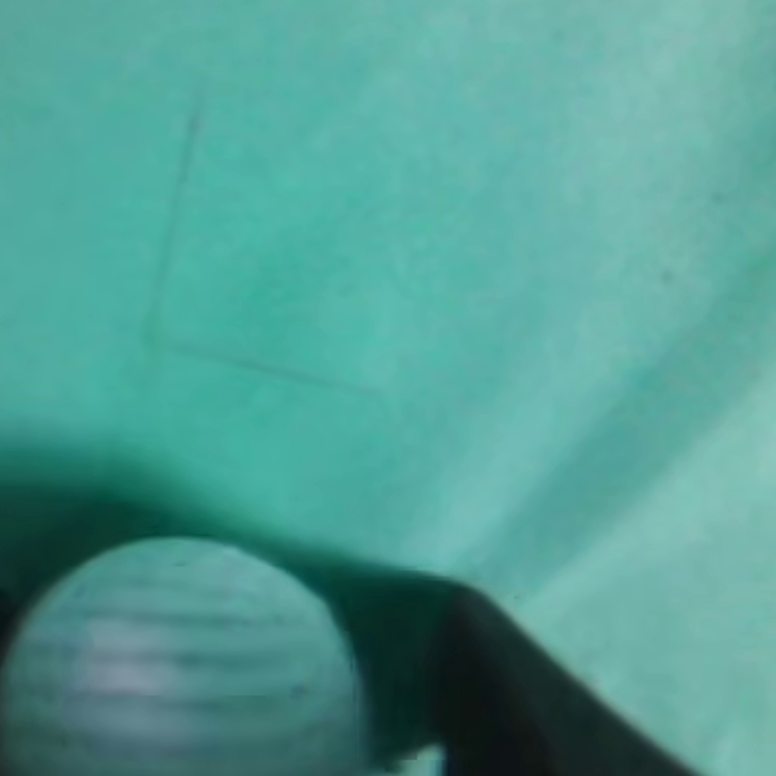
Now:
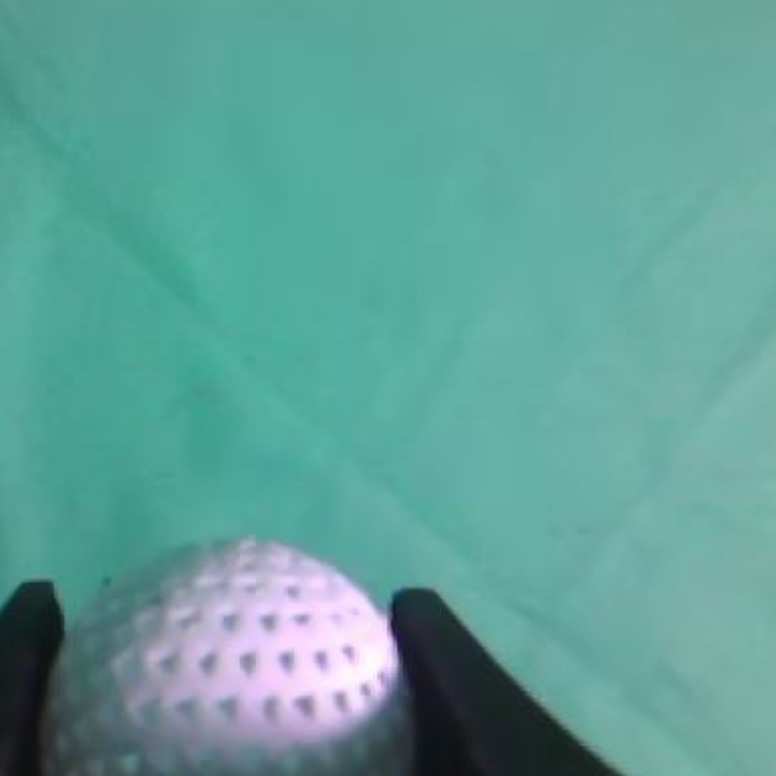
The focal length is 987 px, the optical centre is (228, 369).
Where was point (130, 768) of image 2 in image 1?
moved
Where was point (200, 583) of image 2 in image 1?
moved
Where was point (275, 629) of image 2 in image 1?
moved
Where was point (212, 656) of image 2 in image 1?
moved
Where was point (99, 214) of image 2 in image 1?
out of view
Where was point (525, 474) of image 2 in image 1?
out of view
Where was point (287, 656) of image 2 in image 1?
moved
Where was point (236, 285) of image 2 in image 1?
out of view
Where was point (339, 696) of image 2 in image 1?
moved
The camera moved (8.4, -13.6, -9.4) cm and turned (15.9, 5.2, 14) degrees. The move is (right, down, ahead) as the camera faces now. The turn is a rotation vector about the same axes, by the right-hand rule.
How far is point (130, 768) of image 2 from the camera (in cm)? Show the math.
Match in image 1: it moved, so can't triangulate
Estimated depth ≈ 9.0 cm
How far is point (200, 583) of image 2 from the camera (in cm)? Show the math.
Match in image 1: it moved, so can't triangulate
Estimated depth ≈ 10.2 cm
